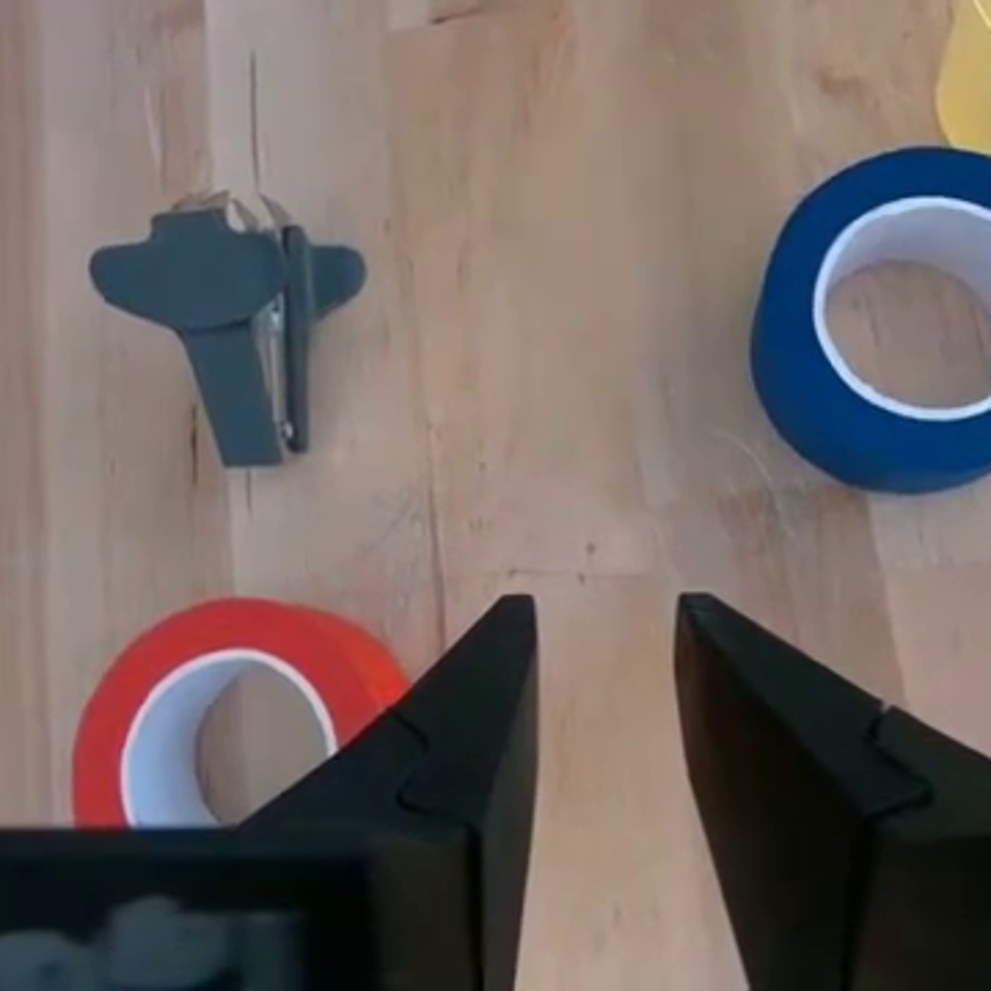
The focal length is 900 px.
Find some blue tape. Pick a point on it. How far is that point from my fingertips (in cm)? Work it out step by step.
Where the fingertips would meet: pixel (629, 643), depth ≈ 10.9 cm
Blue tape: pixel (794, 328), depth ≈ 16.2 cm
Ahead = object depth − fingertip depth = 16.2 − 10.9 = 5.3 cm
Right of the fingertips ≈ 3.5 cm
Down from the fingertips ≈ -4.8 cm
Total distance = √(ahead² + right² + down²) = √(5.3² + 3.5² + (-4.8)²) = 8.0 cm
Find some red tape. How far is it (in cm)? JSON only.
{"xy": [116, 758], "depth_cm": 16.6}
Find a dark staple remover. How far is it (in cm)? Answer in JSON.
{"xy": [238, 315], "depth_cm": 16.5}
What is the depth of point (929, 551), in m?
0.175
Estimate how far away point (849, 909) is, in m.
0.068
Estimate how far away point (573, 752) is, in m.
0.178
